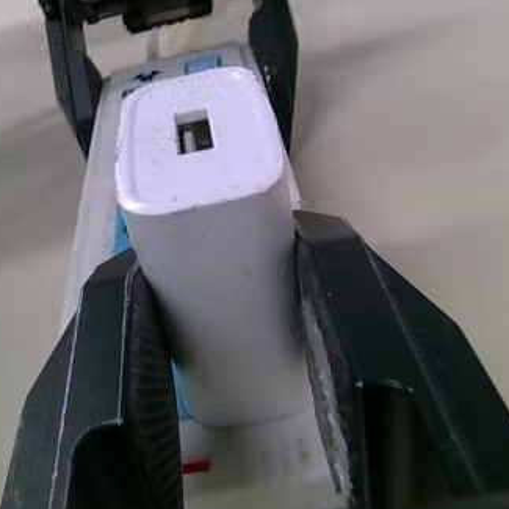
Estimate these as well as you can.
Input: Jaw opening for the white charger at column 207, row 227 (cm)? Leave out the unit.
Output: 2.1
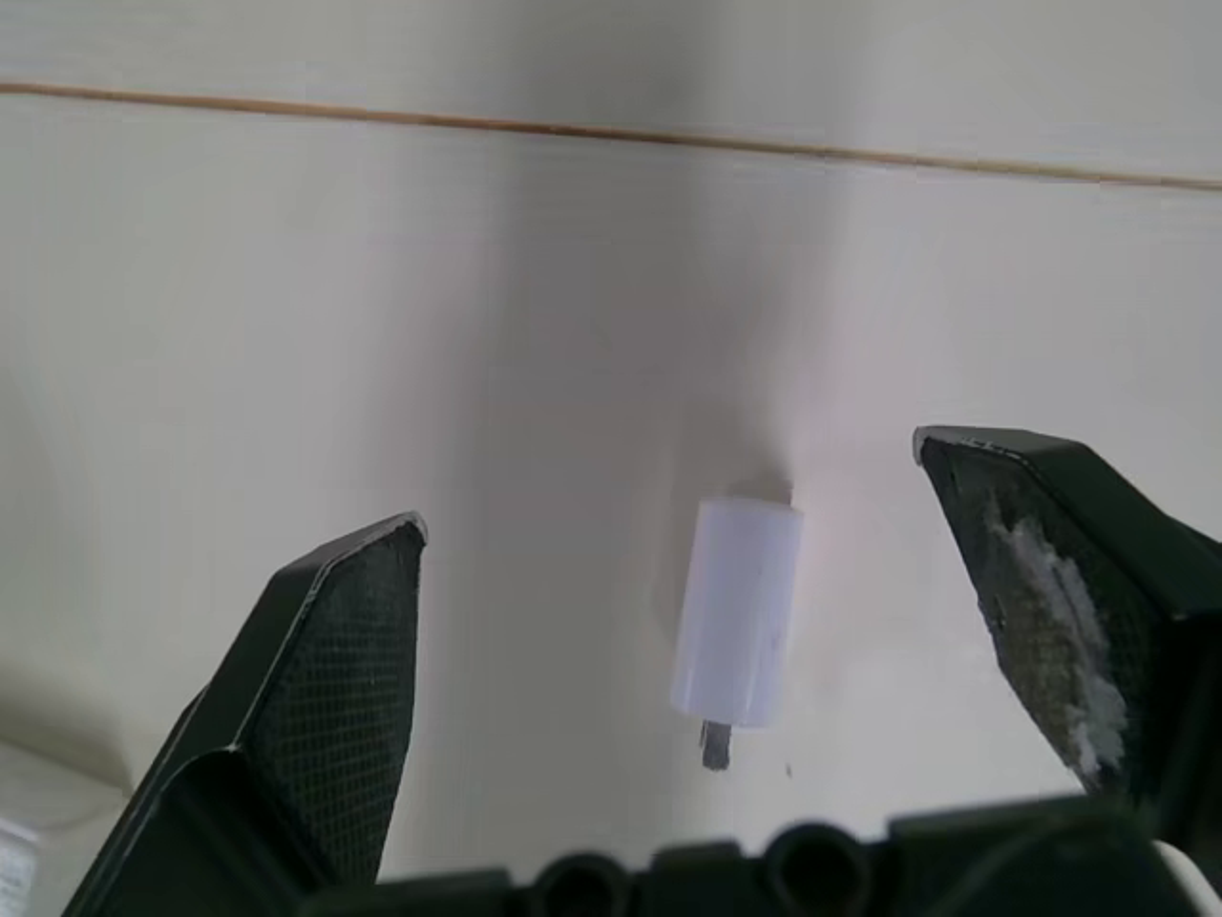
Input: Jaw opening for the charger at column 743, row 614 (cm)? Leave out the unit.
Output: 2.5
